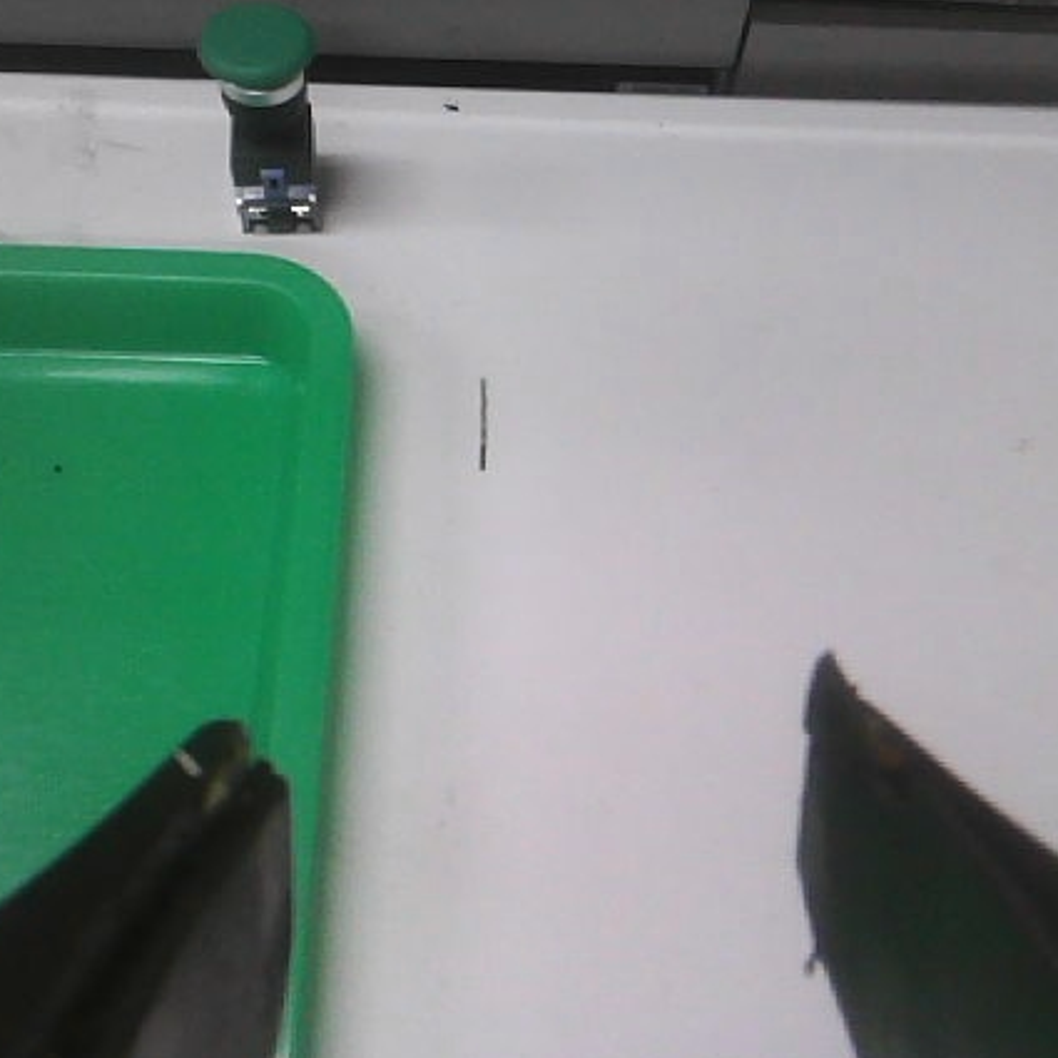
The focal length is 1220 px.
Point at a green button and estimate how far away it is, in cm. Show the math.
Position in the image: (257, 46)
Endpoints: (200, 46), (312, 46)
Span in pixels = 312 − 200 = 112 px
Actual span ≈ 3.6 cm
Distance = focal length × actual span ÷ span in pixels = 1220 × 3.6 ÷ 112 = 39.2 cm
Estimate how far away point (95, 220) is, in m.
0.459
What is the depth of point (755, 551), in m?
0.398
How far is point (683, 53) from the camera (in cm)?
50.7
